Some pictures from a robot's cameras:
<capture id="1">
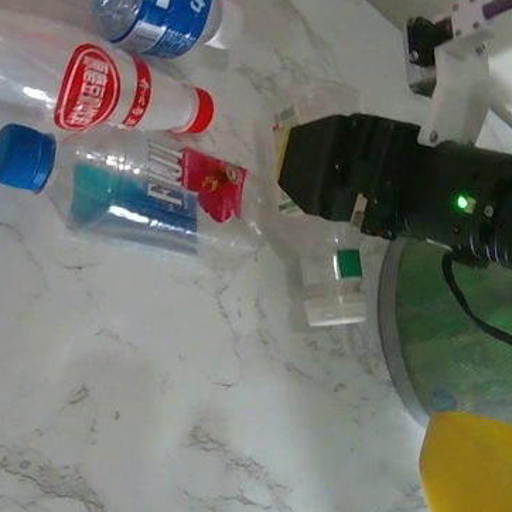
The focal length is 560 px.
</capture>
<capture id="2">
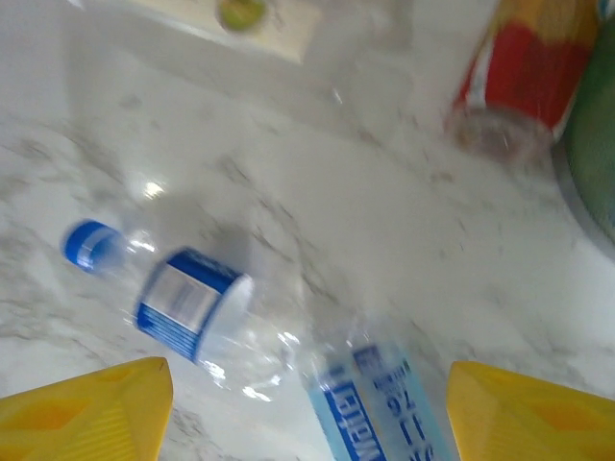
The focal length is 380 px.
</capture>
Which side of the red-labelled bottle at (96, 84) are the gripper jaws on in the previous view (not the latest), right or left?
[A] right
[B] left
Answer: A
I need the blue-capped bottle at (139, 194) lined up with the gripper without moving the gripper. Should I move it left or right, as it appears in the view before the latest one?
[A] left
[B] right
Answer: B
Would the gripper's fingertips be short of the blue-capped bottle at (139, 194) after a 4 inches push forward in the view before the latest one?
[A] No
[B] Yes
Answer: B
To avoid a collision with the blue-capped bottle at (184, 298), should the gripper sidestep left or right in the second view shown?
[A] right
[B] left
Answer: A
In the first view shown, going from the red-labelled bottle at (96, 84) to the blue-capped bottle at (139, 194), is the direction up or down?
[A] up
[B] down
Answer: B
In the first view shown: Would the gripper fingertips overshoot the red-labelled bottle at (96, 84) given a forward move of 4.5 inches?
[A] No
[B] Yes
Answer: A
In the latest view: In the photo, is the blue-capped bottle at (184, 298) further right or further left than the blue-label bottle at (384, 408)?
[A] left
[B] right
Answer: A
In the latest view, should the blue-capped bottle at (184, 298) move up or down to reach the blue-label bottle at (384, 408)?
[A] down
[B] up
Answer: A
